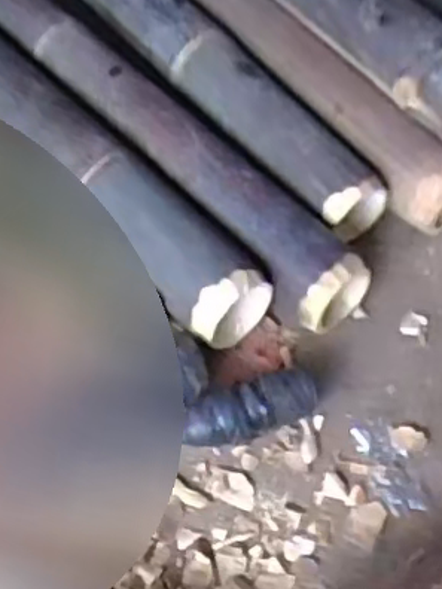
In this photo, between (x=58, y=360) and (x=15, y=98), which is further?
(x=15, y=98)

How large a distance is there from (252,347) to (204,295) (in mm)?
69

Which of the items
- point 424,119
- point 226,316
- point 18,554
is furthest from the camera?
point 424,119

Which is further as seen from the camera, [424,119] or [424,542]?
[424,119]

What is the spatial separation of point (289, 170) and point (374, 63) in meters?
0.100

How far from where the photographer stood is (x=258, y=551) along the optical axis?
51.3 cm

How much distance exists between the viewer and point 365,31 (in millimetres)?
649

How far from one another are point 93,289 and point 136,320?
0.035 metres

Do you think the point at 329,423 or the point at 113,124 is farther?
the point at 113,124

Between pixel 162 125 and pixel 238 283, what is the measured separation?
0.494 ft

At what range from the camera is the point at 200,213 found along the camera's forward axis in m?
0.597

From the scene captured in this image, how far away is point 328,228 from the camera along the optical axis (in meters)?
0.602

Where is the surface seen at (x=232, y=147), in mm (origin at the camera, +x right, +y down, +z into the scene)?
(8, -104, 634)

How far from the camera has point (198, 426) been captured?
53.4 centimetres

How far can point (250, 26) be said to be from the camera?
28.14 inches

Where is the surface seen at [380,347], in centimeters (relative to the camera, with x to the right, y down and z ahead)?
(10.8, 3.7, 59.7)

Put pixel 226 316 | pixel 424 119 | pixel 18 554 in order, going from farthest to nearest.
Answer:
1. pixel 424 119
2. pixel 226 316
3. pixel 18 554

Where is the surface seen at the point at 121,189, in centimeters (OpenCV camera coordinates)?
(-6.8, -7.0, 58.6)

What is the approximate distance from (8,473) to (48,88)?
0.290 metres

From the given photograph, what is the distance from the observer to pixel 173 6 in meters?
0.701

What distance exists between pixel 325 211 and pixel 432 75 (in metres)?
0.110

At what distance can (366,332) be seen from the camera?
0.604 meters

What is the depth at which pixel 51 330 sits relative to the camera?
56.4cm
